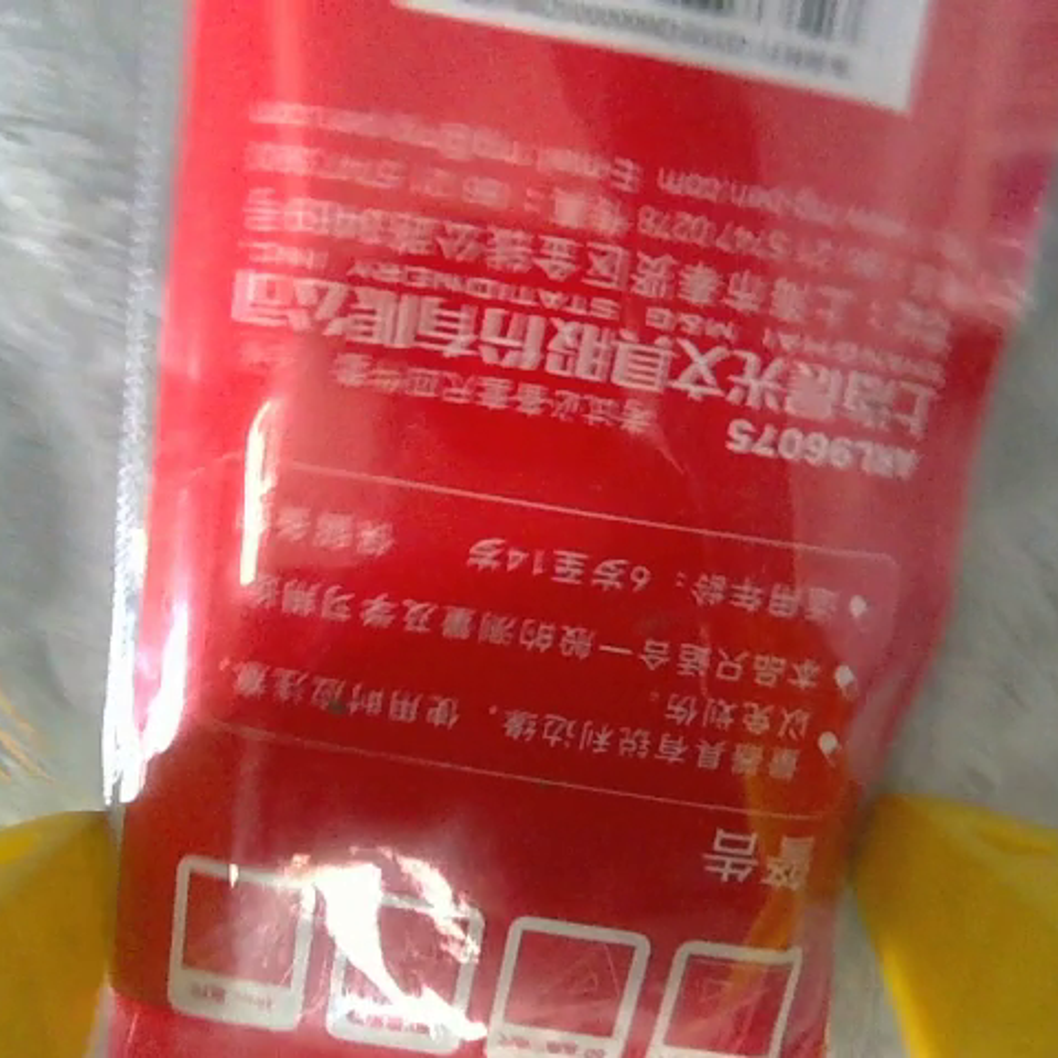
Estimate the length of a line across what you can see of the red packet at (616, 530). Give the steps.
True span: about 7.9 cm
Endpoints: (151, 478), (951, 568)
Span in the image = sqrt((951 - 151)^2 + (568 - 478)^2) = 805 px
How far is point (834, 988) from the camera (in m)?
0.10
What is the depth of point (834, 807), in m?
0.08
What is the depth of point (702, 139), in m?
0.07
